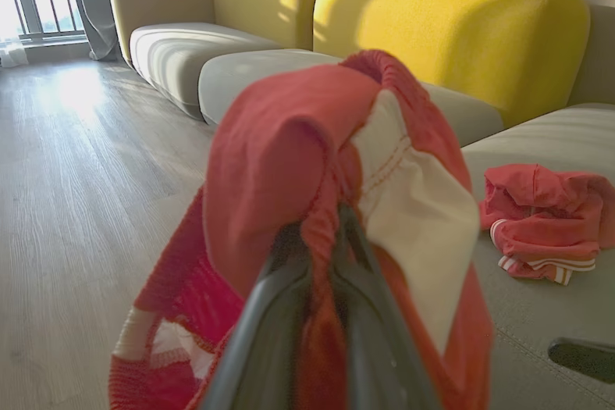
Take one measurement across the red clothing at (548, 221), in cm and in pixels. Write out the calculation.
True size ≈ 12.4 cm
Edge pixels: (540, 277), (556, 172)
Size in pixels = √((556 − 540)² + (277 − 172)²) = 106 px
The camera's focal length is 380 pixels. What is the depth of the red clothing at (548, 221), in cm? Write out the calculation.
Depth = focal length × true size ÷ size in pixels = 380 × 12.4 ÷ 106 = 44.5 cm
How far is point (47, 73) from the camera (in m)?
2.665
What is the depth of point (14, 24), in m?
2.844
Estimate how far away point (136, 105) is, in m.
2.063
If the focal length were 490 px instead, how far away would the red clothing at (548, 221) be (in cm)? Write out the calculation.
Depth = focal length × true size ÷ size in pixels = 490 × 12.4 ÷ 106 = 57.3 cm
